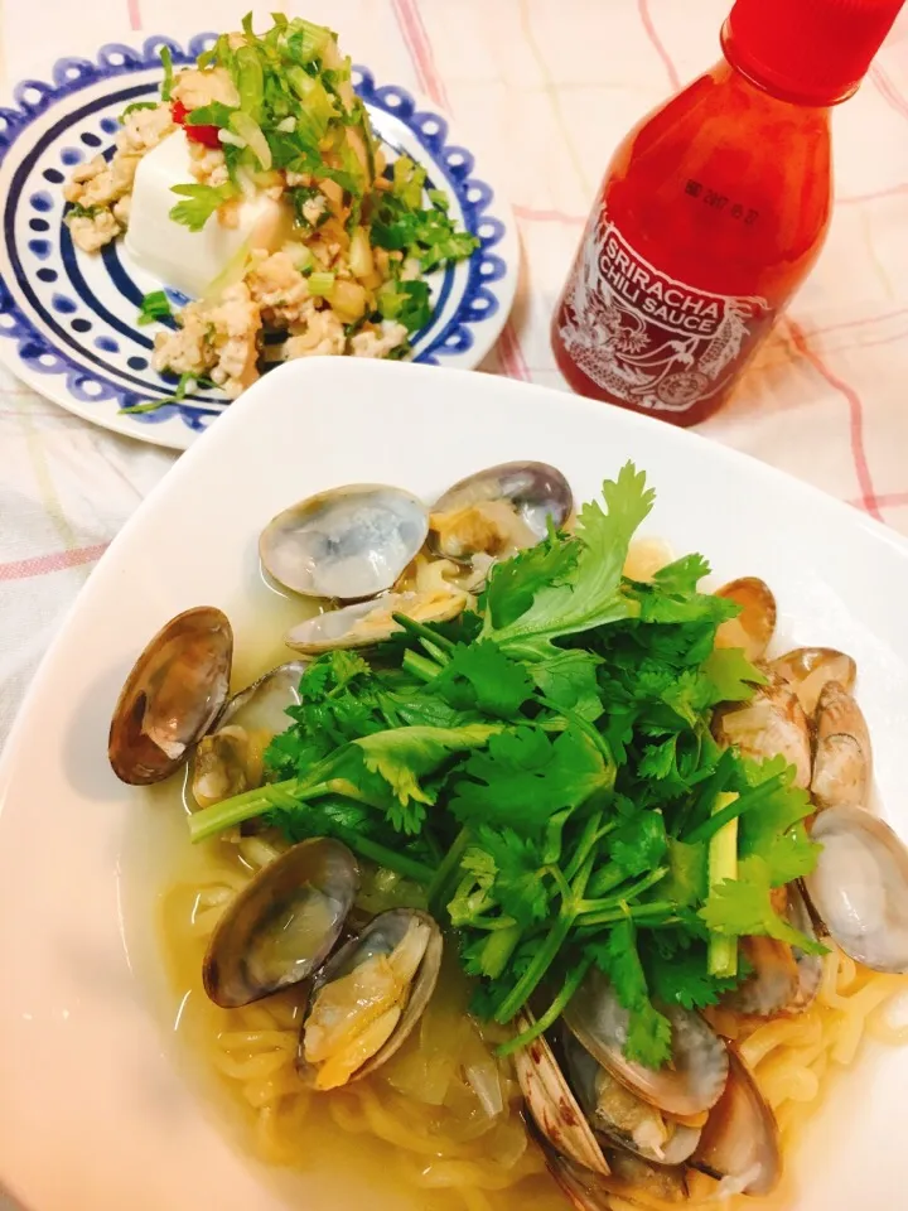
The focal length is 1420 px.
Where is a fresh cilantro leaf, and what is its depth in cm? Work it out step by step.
Position in the image: (588, 572)
Edge pixels: (530, 650), (643, 476)
Apparent size = sqrt((643 - 530)**2 + (650 - 476)**2) = 207 px
Physical size ~ 4.2 cm
Depth = focal length * physical size / apparent size = 1420 * 4.2 / 207 = 28.8 cm
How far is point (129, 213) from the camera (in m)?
0.408
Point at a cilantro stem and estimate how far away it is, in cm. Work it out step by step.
Position in the image: (546, 947)
Edge pixels: (503, 1022), (594, 858)
Apparent size = sqrt((594 - 503)**2 + (1022 - 858)**2) = 188 px
Physical size ~ 3.4 cm
Depth = focal length * physical size / apparent size = 1420 * 3.4 / 188 = 25.7 cm
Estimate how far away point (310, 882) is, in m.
0.273
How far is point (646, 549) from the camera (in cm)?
33.6
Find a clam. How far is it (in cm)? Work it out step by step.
Position in the image: (372, 620)
Edge pixels: (285, 642), (467, 597)
Apparent size = sqrt((467 - 285)**2 + (642 - 597)**2) = 187 px
Physical size ~ 3.9 cm
Depth = focal length * physical size / apparent size = 1420 * 3.9 / 187 = 29.6 cm
